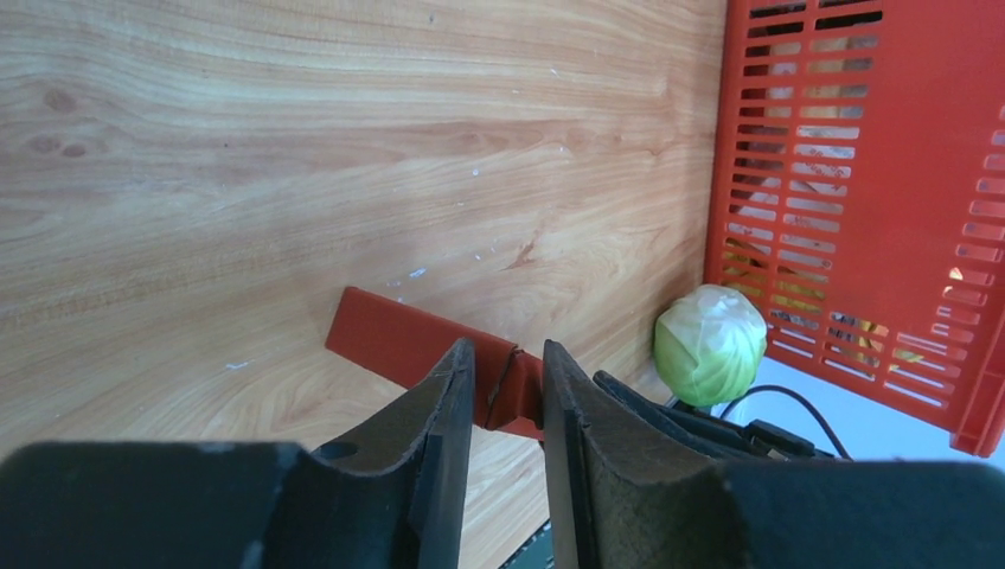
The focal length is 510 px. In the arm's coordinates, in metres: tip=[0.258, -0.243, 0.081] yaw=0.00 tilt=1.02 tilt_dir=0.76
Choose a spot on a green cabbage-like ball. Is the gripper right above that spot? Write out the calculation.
Green cabbage-like ball: pixel (709, 344)
Where the gripper would land: (502, 347)
Error right in the picture ≈ 0.278 m
Error up in the picture ≈ -0.086 m
Picture right, in the arm's axes = (cos(yaw), sin(yaw)) = (cos(0.00), sin(0.00)) = (1.000, 0.000)
Picture up, in the arm's axes = (-sin(yaw), cos(yaw)) = (0.000, 1.000)
Move = error right · picture right + error up · picture up = 0.278 · (1.000, 0.000) + (-0.086) · (0.000, 1.000) = (0.278, -0.086) m
New position = tip + move = (0.258, -0.243) + (0.278, -0.086) = (0.536, -0.329) m
Distance to move = √(0.278² + (-0.086)²) = 0.291 m
Lined up (within 0.02 m)? 0.291 ≥ 0.02, so no
